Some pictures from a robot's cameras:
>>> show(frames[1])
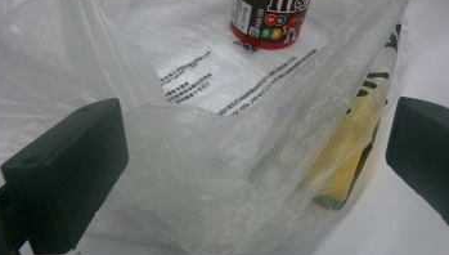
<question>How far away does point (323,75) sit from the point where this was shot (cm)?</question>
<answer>14.4 centimetres</answer>
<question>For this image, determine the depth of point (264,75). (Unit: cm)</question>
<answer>21.8 centimetres</answer>
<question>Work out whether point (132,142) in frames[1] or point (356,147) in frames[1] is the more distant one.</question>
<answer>point (356,147) in frames[1]</answer>
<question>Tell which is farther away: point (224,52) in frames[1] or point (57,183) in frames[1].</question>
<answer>point (224,52) in frames[1]</answer>
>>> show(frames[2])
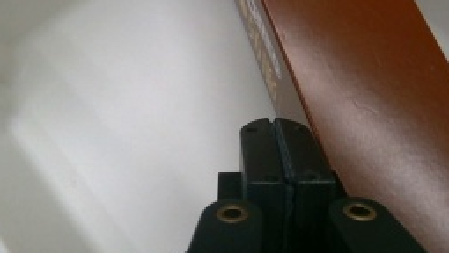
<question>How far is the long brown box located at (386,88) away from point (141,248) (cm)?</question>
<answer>11.3 centimetres</answer>
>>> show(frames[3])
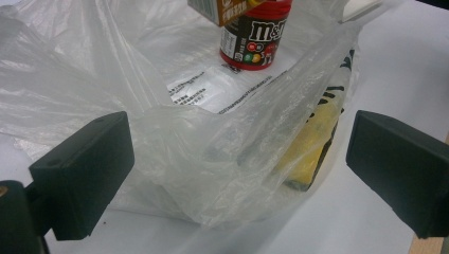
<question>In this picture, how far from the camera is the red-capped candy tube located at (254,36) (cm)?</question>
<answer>22.4 centimetres</answer>
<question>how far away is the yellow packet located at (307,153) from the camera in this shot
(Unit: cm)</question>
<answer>15.0 centimetres</answer>
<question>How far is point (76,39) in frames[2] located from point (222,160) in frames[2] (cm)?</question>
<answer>9.6 centimetres</answer>
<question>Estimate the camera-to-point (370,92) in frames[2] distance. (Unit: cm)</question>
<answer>11.4 centimetres</answer>
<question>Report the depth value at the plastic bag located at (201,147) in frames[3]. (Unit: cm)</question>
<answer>11.0 centimetres</answer>
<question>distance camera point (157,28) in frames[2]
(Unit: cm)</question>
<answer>19.2 centimetres</answer>
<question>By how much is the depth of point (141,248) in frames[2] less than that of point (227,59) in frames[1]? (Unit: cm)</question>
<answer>6.6 centimetres</answer>
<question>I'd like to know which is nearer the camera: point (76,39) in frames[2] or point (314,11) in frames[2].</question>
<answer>point (314,11) in frames[2]</answer>
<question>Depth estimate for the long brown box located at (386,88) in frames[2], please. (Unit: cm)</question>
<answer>11.4 centimetres</answer>
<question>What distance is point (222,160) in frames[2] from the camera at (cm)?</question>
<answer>16.9 centimetres</answer>
